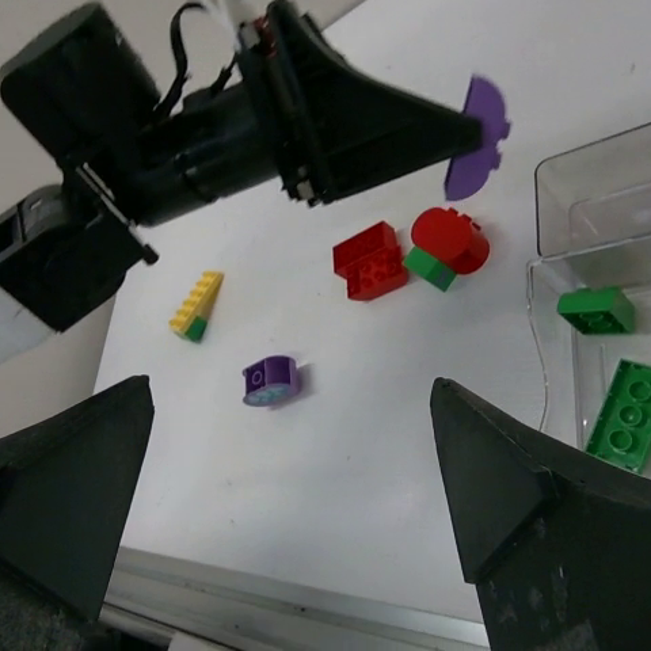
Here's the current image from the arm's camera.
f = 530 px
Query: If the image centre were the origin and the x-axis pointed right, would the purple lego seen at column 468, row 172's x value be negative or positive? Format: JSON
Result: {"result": "positive"}
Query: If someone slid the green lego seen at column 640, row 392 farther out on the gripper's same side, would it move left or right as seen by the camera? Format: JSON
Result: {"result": "right"}
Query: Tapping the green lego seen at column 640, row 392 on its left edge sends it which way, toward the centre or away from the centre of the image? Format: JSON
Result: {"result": "away from the centre"}
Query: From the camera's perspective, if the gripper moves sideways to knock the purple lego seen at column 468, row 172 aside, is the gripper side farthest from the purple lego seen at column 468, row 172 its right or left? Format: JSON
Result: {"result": "left"}
